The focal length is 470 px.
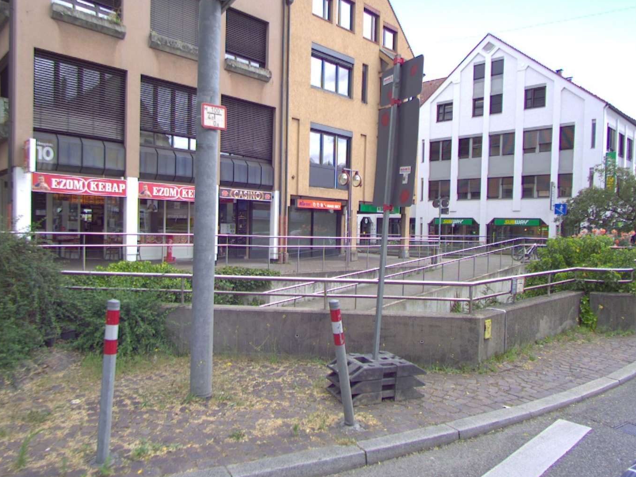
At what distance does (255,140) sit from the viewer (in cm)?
1915

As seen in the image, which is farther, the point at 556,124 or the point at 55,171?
the point at 556,124

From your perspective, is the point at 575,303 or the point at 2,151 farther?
the point at 2,151

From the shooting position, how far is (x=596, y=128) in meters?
39.6

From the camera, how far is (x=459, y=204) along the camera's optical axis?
40.8 meters

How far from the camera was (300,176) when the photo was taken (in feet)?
68.1

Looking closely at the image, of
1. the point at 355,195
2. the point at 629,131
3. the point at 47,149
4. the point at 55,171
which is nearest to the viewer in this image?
the point at 47,149

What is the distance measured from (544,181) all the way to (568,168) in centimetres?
172

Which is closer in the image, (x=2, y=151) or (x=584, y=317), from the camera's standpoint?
(x=584, y=317)

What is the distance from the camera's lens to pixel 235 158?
720 inches

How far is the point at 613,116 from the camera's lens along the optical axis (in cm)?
3592

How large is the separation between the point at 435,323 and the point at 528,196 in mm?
25985

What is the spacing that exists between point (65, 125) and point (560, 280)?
526 inches

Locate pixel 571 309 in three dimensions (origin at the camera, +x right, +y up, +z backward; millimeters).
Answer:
(3792, -1028, -7521)

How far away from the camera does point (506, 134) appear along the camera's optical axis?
126ft

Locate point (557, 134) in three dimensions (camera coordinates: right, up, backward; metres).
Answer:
(17.29, 7.29, -36.19)

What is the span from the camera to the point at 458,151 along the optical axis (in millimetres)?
40813

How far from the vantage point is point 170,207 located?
75.2ft

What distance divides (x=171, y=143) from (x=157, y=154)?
2.71 feet

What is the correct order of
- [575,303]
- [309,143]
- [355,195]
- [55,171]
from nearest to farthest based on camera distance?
1. [575,303]
2. [55,171]
3. [309,143]
4. [355,195]

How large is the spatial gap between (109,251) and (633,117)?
40.2m

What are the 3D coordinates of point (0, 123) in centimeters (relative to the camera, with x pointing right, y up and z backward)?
(-929, 325, -1273)

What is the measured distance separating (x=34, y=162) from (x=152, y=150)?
381cm
